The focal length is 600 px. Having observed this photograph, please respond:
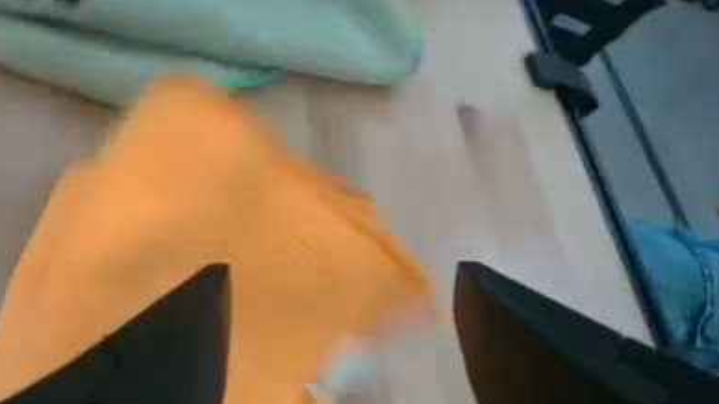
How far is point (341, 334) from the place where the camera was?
0.224 metres

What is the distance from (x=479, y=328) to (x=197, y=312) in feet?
0.146

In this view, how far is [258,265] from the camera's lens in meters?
0.214

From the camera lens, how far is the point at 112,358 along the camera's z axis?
6.7 cm

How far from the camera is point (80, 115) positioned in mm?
209

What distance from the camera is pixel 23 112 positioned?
0.648 ft

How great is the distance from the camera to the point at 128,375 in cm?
6.3

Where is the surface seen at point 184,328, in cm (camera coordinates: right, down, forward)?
(-2.3, 1.7, 7.6)

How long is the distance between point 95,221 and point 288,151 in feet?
0.307

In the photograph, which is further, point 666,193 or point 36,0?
point 666,193

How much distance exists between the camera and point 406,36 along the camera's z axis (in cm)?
30.9

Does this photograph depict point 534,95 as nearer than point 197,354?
No

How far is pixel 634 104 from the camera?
2.092 m

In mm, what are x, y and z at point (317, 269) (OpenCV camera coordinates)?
(-16, 25, 227)

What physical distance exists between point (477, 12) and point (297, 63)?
18.2 cm

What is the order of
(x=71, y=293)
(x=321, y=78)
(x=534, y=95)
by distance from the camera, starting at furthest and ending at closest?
1. (x=534, y=95)
2. (x=321, y=78)
3. (x=71, y=293)

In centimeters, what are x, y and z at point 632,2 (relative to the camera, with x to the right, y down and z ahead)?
(27.4, -20.2, 63.3)

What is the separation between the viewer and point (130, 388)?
61mm

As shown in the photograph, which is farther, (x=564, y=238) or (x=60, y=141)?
(x=564, y=238)

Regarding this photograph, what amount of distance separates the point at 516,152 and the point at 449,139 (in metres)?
0.047

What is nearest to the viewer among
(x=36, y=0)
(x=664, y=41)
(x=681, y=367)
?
(x=681, y=367)

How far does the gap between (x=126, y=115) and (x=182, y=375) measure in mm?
164

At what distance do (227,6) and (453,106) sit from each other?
139mm
